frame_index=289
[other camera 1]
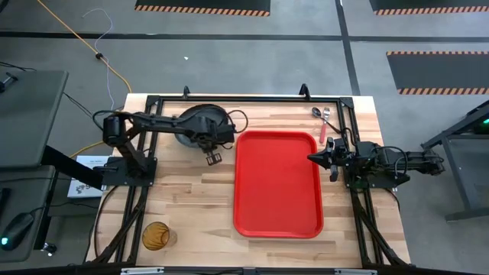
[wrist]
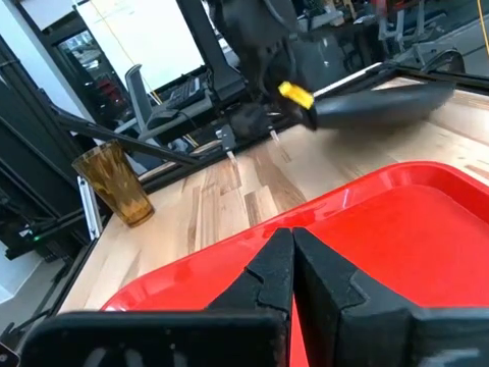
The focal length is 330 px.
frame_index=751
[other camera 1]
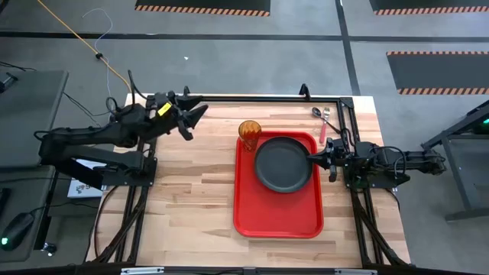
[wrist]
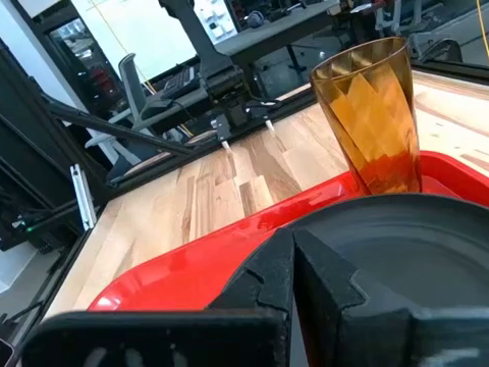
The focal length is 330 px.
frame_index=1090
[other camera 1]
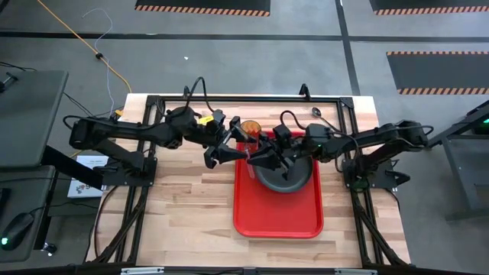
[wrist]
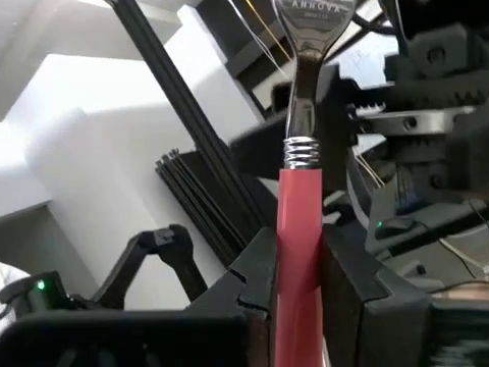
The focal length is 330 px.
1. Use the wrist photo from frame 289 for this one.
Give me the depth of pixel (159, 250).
~0.53 m
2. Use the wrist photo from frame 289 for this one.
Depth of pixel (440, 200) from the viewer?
~0.34 m
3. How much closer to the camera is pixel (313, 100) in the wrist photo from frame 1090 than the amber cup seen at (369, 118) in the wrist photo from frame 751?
0.19 m
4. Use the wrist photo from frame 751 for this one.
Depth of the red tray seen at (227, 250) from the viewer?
~0.41 m
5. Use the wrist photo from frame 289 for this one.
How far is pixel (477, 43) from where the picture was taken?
~3.00 m
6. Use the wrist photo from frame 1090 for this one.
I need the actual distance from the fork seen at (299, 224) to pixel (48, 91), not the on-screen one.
~3.36 m
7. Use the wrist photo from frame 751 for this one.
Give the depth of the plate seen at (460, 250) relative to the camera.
~0.26 m
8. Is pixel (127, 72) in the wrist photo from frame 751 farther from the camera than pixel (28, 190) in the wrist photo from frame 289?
no
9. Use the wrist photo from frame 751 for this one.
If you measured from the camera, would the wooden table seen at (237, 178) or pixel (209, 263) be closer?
pixel (209, 263)
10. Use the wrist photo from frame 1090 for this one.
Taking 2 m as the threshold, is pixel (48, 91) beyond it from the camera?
yes
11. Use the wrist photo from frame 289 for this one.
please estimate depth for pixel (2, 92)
~2.79 m
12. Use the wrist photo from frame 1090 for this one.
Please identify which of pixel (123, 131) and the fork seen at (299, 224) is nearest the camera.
the fork seen at (299, 224)
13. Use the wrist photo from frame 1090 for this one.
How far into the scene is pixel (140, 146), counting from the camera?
~3.04 m
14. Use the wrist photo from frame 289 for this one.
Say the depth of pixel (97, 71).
~3.54 m
